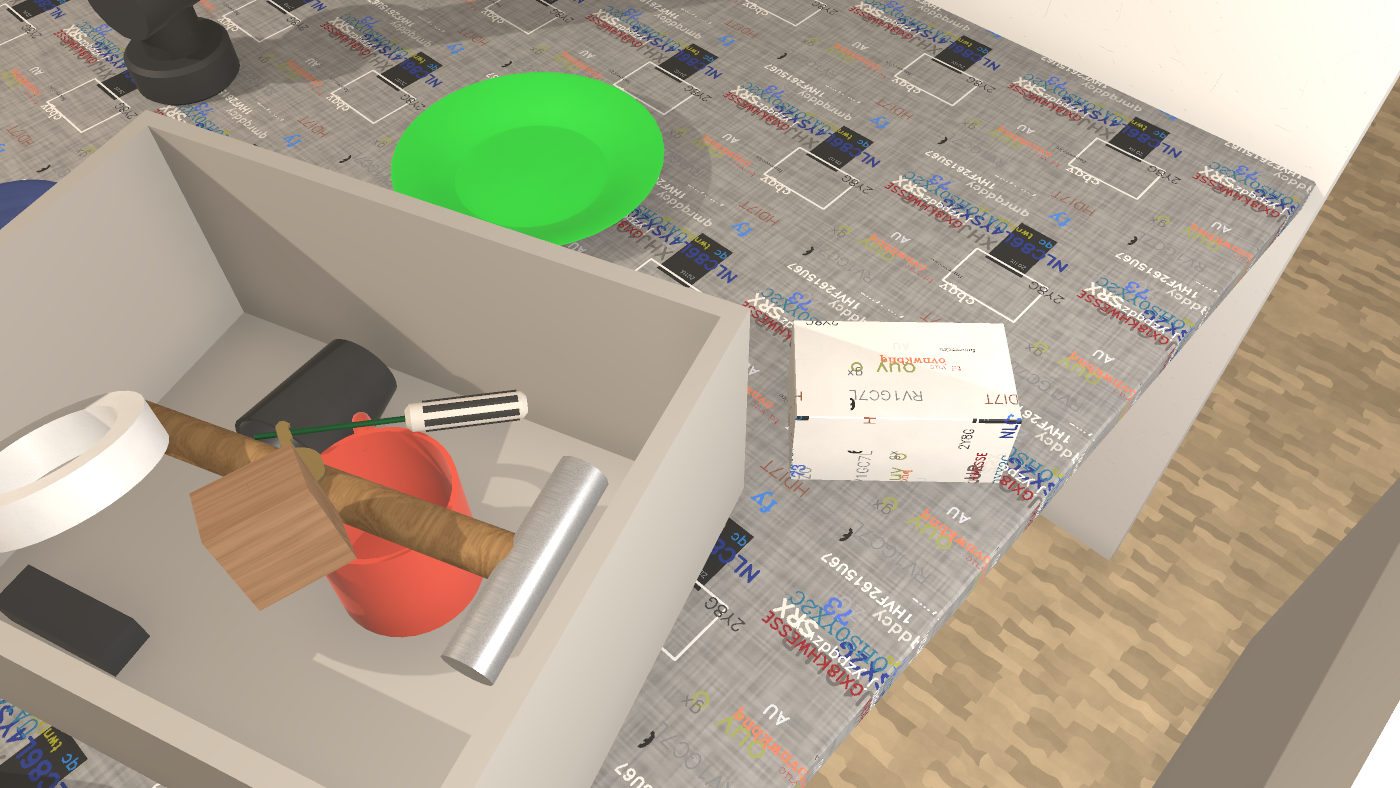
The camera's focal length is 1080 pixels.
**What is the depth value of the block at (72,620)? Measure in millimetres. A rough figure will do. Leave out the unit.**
606

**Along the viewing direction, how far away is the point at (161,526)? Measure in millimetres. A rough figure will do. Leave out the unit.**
670

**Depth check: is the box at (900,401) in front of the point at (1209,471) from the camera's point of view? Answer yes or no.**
Yes

